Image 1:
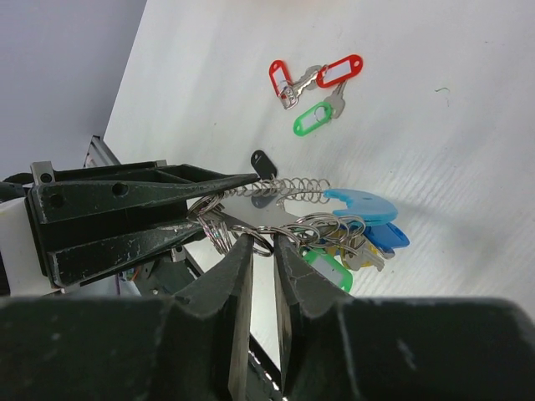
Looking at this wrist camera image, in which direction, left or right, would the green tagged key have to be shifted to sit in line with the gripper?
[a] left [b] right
[a] left
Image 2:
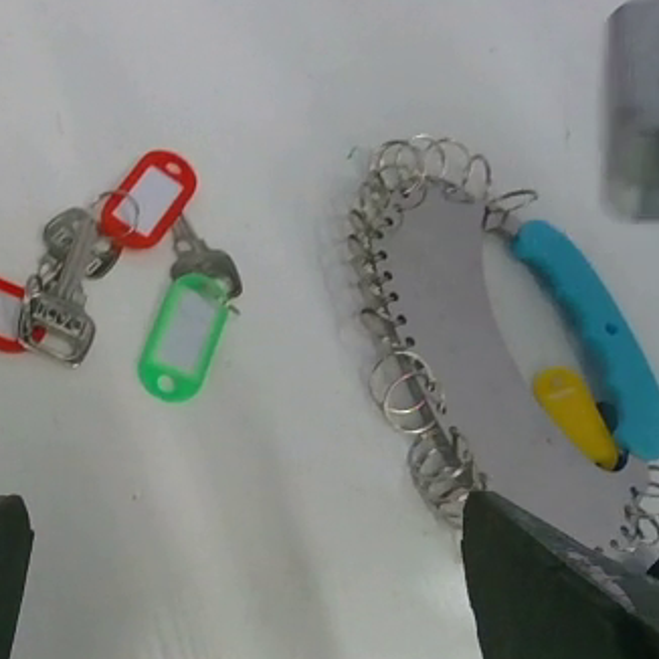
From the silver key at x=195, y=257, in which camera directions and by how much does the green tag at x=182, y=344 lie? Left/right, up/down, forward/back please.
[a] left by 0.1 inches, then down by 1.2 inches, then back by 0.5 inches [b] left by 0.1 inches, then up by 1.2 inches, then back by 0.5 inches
[a] left by 0.1 inches, then down by 1.2 inches, then back by 0.5 inches
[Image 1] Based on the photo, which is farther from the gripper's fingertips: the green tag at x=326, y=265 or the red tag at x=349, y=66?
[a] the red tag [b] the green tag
[a] the red tag
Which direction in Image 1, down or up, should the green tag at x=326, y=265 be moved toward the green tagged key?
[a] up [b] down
[a] up
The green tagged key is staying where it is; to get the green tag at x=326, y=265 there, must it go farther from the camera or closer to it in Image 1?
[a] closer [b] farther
[b] farther
